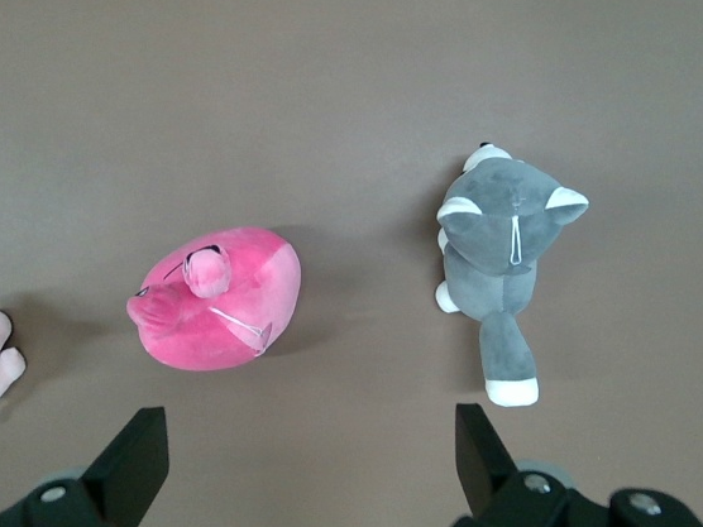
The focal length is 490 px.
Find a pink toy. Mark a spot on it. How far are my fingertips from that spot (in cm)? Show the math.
Where the fingertips would meet: at (312, 413), depth ≈ 16.4 cm
Pink toy: at (216, 302), depth ≈ 46.6 cm
Forward = object depth - fingertip depth = 46.6 - 16.4 = 30.2 cm
Right of the fingertips ≈ -11.1 cm
Down from the fingertips ≈ 0.4 cm
Total distance = sqrt(forward^2 + right^2 + down^2) = sqrt(30.2^2 + (-11.1)^2 + 0.4^2) = 32.2 cm
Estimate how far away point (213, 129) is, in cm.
61.3
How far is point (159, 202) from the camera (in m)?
0.62
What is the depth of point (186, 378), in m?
0.63
